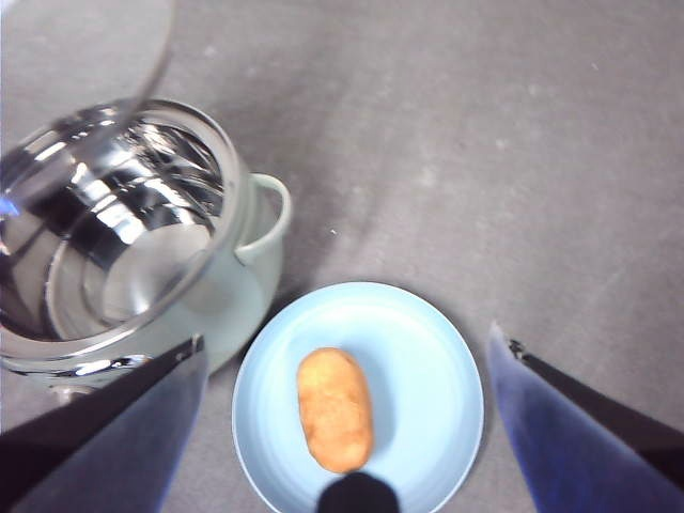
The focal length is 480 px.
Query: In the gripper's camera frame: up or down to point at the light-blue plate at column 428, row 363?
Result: down
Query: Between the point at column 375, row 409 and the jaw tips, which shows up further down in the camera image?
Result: the point at column 375, row 409
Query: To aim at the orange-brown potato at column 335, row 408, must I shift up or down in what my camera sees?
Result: down
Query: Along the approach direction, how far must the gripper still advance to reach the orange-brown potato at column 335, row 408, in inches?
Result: 6.9
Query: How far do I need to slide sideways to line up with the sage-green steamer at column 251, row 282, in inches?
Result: left: 3.1
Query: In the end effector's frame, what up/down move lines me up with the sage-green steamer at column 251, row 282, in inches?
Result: down: 3.6
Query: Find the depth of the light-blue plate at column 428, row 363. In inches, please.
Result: 16.2
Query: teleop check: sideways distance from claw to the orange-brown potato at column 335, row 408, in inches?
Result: left: 0.4
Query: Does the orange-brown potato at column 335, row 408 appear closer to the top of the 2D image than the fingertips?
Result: no
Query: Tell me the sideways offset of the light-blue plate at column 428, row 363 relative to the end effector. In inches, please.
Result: right: 2.6
